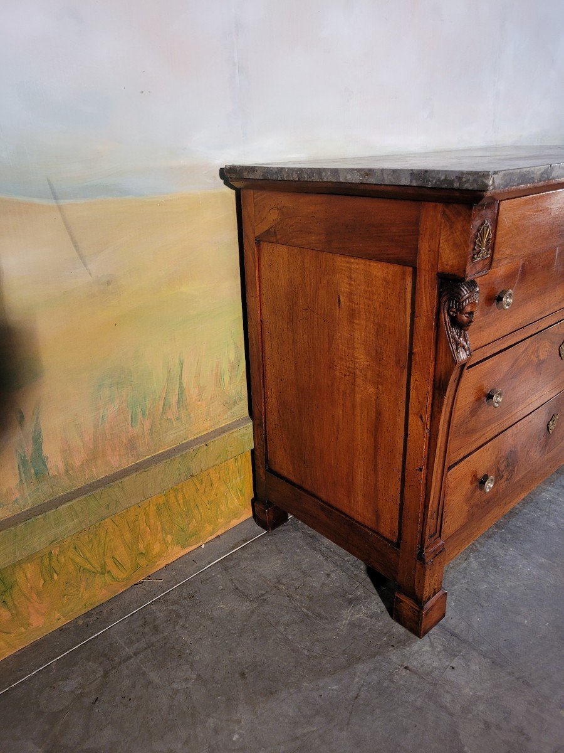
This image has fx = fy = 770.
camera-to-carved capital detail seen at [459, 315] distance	1.4 m
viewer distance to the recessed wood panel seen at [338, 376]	1.7 m
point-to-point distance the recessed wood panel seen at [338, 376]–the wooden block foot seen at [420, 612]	0.5 m
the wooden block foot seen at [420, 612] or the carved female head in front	The carved female head
